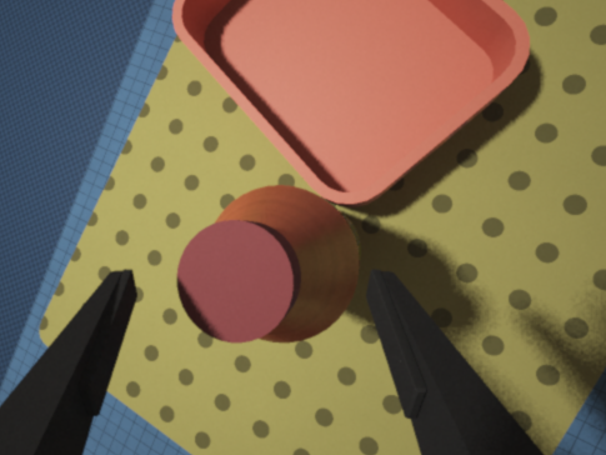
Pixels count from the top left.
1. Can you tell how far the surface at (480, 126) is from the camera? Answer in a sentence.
Its depth is about 10.7 in.
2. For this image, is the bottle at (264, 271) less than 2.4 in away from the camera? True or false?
false
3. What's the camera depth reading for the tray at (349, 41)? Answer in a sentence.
The depth is 11.0 in.
